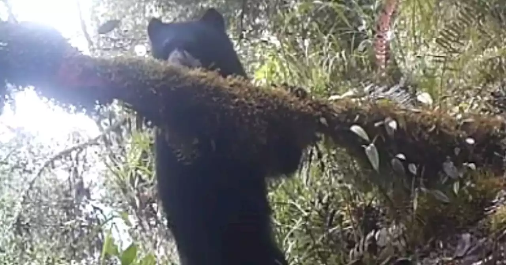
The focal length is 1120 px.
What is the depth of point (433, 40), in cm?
482.4
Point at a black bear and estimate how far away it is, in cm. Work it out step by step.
Position in the image: (210, 182)
Endpoints: (184, 23), (229, 263)
Span in pixels = sqrt((229 - 184)**2 + (263 - 23)**2) = 244 px
True span ~ 95.0 cm
Distance = focal length * true span / span in pixels = 1120 * 95.0 / 244 = 436.1 cm
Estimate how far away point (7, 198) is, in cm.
483.1
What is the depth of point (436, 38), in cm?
477.1
